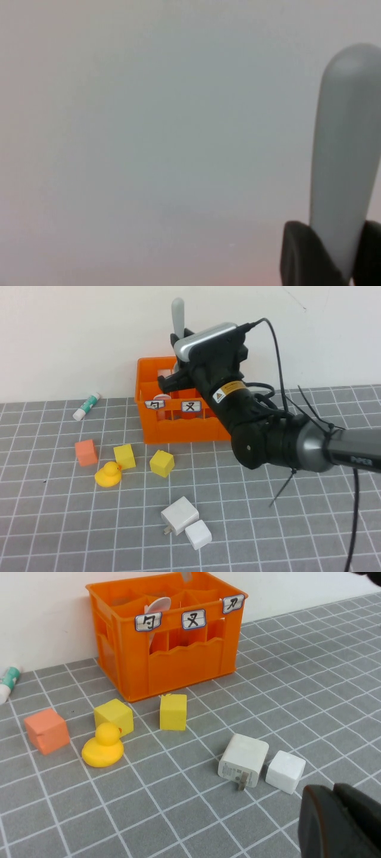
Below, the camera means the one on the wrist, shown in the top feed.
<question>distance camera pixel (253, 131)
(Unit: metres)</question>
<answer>0.302 metres</answer>
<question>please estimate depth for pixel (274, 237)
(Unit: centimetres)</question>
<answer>31.2 centimetres</answer>
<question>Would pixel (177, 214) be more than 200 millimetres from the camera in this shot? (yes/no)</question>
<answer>yes</answer>
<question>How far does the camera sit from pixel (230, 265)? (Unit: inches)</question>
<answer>13.3 inches</answer>
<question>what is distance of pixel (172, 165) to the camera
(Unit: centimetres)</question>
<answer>34.4 centimetres</answer>
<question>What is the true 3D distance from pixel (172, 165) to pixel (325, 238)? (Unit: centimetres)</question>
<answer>22.3 centimetres</answer>
